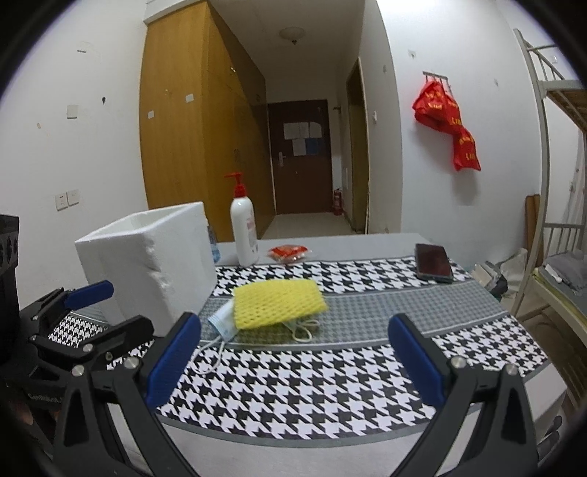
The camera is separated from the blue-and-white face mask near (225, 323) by 269 mm.
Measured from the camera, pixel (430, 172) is 1166 mm away.
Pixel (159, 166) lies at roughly 1380 mm from the camera.
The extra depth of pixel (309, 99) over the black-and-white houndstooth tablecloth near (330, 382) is 3034 mm.
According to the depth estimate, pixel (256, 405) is 182 mm from the camera.
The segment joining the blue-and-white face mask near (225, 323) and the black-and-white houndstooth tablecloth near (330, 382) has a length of 150 mm.
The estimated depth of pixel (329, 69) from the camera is 2831 mm.
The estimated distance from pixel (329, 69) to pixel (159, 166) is 3223 mm.
